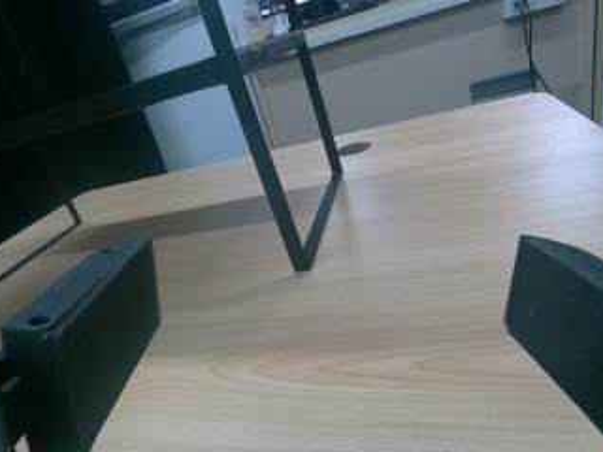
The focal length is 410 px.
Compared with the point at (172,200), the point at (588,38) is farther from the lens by 78.6 centimeters.
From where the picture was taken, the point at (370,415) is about 16.4 centimeters away.
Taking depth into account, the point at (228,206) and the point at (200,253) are 10.6 centimeters apart.
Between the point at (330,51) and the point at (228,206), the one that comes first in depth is the point at (228,206).
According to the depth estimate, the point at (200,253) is 35.5 centimeters from the camera.
